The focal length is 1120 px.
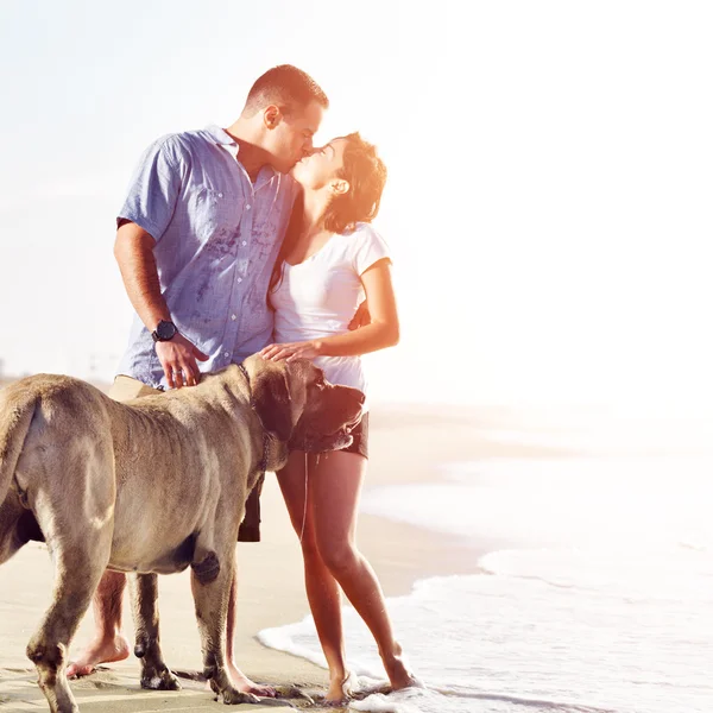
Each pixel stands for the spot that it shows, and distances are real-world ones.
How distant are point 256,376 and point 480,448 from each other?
16.0 meters

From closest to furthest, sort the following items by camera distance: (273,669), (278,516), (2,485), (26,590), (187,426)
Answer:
(2,485), (187,426), (273,669), (26,590), (278,516)

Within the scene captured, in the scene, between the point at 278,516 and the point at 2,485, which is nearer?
the point at 2,485

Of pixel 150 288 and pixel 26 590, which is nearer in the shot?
pixel 150 288

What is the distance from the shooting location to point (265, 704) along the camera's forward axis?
444 cm

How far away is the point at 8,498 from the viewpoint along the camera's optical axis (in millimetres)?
3494

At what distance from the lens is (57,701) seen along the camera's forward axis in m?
3.61

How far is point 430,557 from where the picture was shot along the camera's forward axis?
902 cm

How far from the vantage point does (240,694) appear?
14.4 feet

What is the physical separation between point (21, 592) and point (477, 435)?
1716 cm

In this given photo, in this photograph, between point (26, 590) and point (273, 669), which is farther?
point (26, 590)

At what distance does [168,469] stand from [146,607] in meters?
0.93

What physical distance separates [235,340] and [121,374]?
592mm

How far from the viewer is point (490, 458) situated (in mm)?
18375

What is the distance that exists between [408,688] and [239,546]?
13.3 feet

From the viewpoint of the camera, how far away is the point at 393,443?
20359 mm

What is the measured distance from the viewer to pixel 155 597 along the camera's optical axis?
4.66 m

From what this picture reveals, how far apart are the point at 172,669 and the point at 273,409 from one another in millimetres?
1512

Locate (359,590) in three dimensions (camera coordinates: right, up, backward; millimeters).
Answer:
(13, -1004, -4816)

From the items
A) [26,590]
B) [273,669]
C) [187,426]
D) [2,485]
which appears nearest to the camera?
[2,485]

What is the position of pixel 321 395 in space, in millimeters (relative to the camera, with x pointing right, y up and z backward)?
(-141, -155, -4512)

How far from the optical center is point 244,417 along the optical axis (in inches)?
172

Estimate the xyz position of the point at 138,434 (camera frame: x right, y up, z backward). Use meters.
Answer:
(-0.75, -0.27, -3.87)
